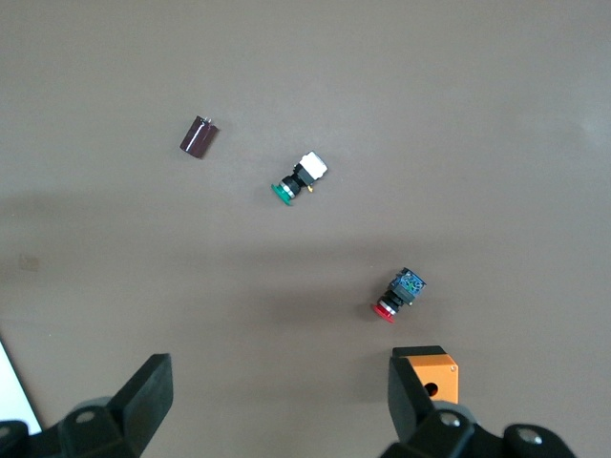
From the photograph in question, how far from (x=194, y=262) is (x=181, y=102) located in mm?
231

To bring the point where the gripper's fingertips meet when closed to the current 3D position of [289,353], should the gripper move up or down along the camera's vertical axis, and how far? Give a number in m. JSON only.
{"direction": "down", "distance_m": 0.129}

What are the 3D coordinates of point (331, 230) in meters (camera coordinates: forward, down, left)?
(0.543, 0.000, -0.035)

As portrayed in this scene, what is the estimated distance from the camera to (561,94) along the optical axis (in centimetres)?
52.2

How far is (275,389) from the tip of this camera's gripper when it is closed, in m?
0.452

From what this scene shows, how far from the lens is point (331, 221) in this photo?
54.1 cm

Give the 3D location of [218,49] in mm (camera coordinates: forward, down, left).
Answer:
(512, -253, 125)

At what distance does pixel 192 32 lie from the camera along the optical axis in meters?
0.509

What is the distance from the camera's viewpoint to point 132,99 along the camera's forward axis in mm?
519

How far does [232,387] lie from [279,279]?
18.9 centimetres

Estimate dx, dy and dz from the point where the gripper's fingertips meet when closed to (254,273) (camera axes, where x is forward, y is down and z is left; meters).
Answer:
(0.386, 0.004, 0.069)

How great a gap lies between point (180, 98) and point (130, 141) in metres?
0.096

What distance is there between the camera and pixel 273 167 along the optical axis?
1.744ft

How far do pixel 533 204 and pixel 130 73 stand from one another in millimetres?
610

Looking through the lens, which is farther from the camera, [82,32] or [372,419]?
[372,419]

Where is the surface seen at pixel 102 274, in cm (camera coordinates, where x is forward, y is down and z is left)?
(54.9, 6.6, 30.7)

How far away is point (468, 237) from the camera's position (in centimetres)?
54.5

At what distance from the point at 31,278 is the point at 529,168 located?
0.755m

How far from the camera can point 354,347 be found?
565 mm

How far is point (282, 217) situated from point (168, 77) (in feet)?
0.829

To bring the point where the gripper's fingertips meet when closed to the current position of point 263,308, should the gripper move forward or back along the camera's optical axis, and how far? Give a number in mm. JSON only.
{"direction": "forward", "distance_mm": 393}

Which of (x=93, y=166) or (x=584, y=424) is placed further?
(x=584, y=424)

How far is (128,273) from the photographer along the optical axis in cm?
54.9

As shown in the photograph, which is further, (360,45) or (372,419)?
(372,419)

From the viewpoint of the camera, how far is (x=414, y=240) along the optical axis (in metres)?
0.545
